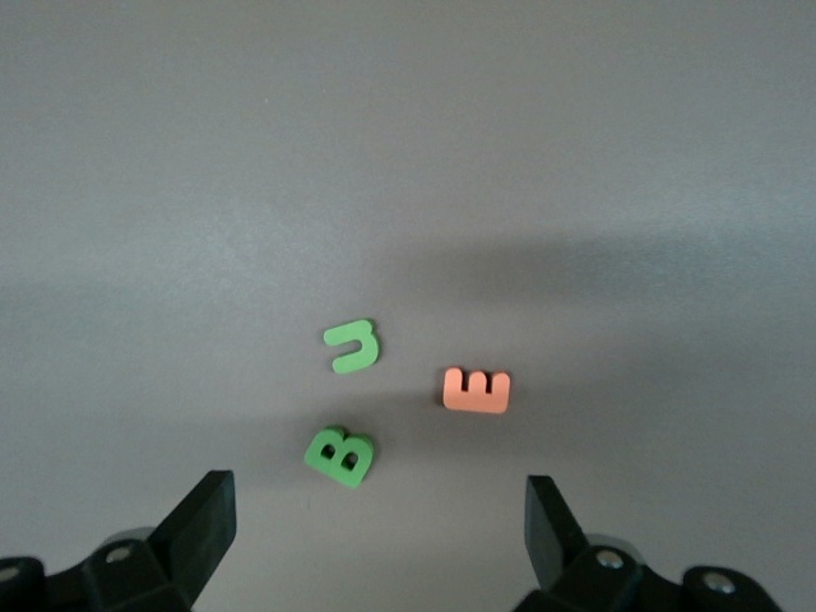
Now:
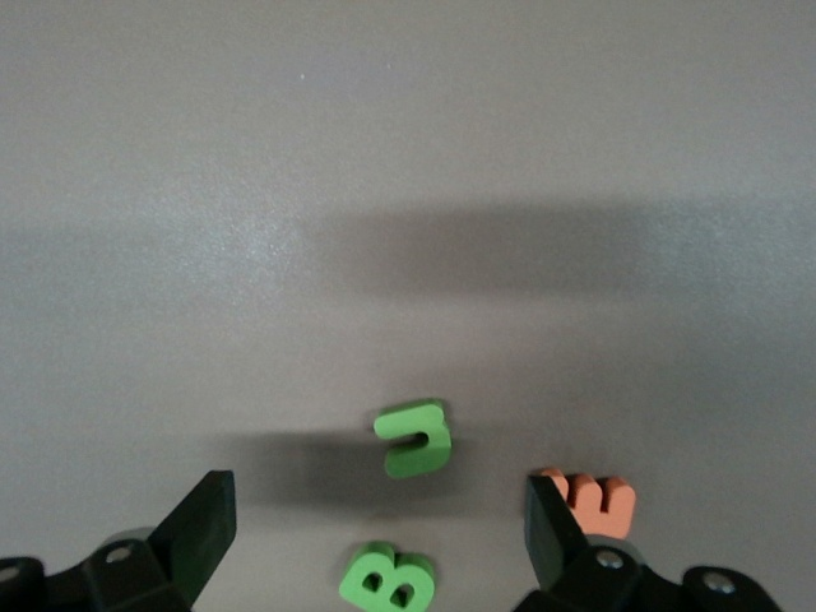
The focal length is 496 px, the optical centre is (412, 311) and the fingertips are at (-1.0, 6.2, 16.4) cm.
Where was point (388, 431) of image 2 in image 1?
[334, 340]
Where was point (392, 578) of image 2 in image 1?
[341, 448]
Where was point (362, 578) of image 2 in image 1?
[320, 448]
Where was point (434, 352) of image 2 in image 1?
[364, 284]
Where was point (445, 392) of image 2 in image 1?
[374, 312]
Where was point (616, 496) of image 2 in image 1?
[496, 380]
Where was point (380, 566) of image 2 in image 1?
[333, 439]
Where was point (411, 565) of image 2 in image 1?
[355, 438]
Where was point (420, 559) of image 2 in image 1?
[362, 436]
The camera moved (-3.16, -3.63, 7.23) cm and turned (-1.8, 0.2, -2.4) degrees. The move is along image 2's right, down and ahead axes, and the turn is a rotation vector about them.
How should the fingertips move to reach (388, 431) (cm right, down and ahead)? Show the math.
Same point in image 1: (334, 340)
Lens distortion: small
With the camera's turn undone = (334, 340) rotated by (1.8, -0.2, 2.4) degrees = (332, 321)
Disparity in y = 321 - 431 = -110 px
Pixels from centre = 321 - 311 = 10 px
Depth = (focal length * move down - pixels from centre * move ahead) / disparity = (496 * (-3.63) - 10 * 7.23) / (-110) = (-1800.48 - 72.3) / (-110) = -1872.78 / (-110) = 17.0 cm
Right of the camera = (x - centre x) * depth / focal length = (388 - 412) * 17.0 / 496 = -0.8 cm
Down from the camera = (y - centre y) * depth / focal length = (431 - 311) * 17.0 / 496 = 4.1 cm
From the fingertips = (right, down, depth) - fingertips = (-0.8, 4.1, 17.0) - (-1.0, 6.2, 16.4) = (0.2, -2.1, 0.6) cm
Would closing now pinch that exact spot? no
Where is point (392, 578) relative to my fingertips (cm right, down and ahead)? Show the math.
Same point in image 1: (341, 448)
Lens distortion: small
With the camera's turn undone = (341, 448) rotated by (1.8, -0.2, 2.4) degrees = (335, 428)
Disparity in y = 428 - 578 = -150 px
Pixels from centre = 428 - 311 = 117 px
Depth = (focal length * move down - pixels from centre * move ahead) / disparity = (496 * (-3.63) - 117 * 7.23) / (-150) = (-1800.48 - 845.91) / (-150) = -2646.39 / (-150) = 17.6 cm
Right of the camera = (x - centre x) * depth / focal length = (392 - 412) * 17.6 / 496 = -0.7 cm
Down from the camera = (y - centre y) * depth / focal length = (578 - 311) * 17.6 / 496 = 9.5 cm
From the fingertips = (right, down, depth) - fingertips = (-0.7, 9.5, 17.6) - (-1.0, 6.2, 16.4) = (0.3, 3.3, 1.2) cm
Would closing now pinch that exact spot? no
